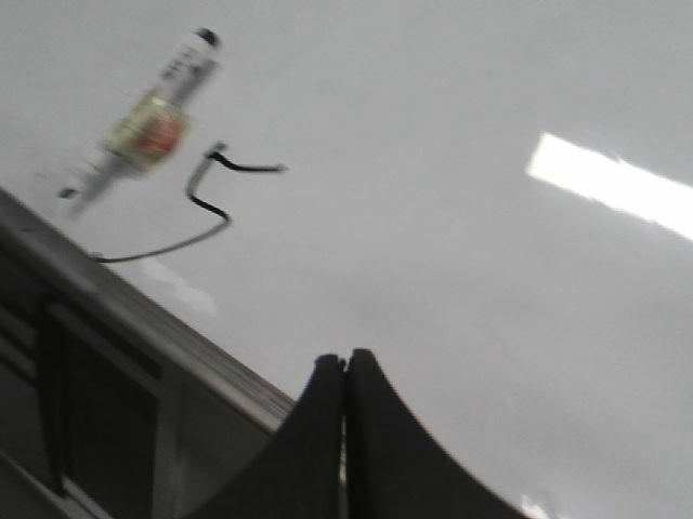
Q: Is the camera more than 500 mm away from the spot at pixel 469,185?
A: no
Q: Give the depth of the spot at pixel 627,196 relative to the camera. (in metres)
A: 0.262 m
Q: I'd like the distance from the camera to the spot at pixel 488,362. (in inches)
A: 10.1 in
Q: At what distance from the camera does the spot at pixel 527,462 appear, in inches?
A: 9.5 in
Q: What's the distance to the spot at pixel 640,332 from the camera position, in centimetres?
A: 24.3 cm
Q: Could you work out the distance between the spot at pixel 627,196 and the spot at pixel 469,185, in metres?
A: 0.076 m
